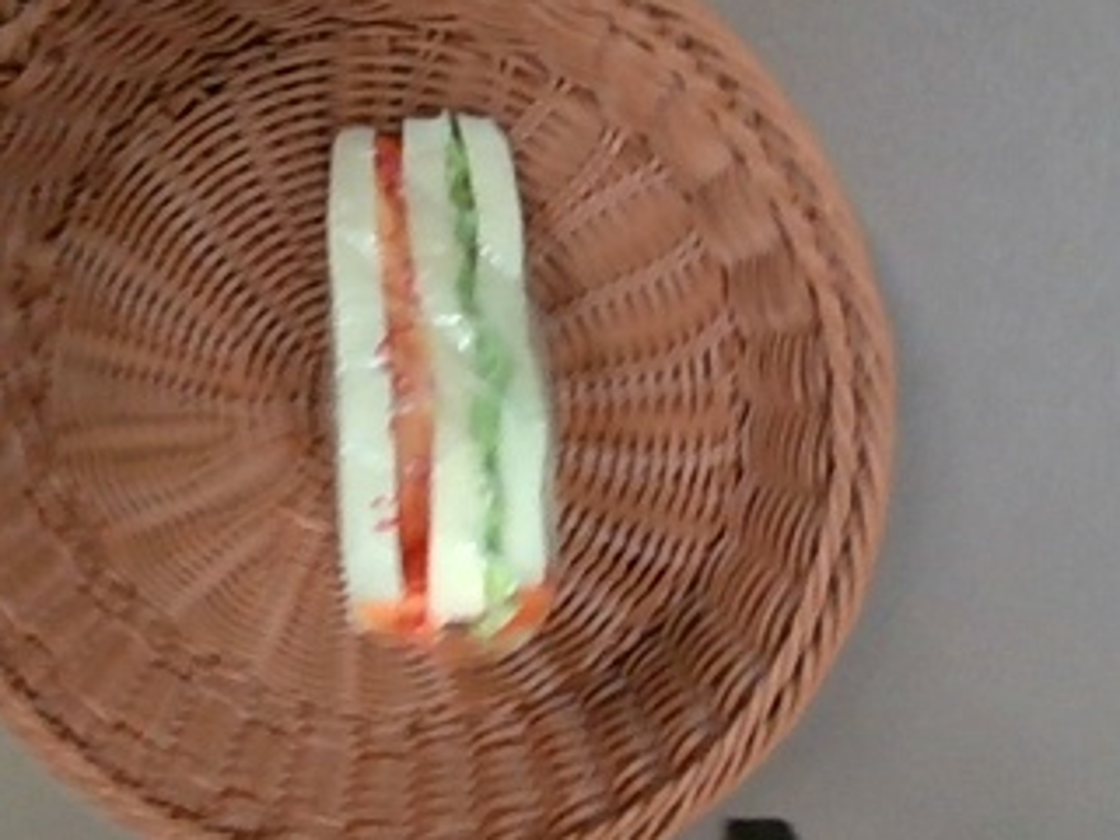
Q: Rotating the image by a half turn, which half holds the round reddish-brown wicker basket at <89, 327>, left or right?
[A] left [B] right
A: B
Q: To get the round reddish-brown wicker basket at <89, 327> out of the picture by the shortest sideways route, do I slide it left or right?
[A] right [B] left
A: B
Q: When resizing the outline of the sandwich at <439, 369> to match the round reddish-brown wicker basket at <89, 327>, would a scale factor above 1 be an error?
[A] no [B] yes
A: A
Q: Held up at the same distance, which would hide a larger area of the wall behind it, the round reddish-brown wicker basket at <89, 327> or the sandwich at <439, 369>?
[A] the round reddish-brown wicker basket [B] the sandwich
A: A
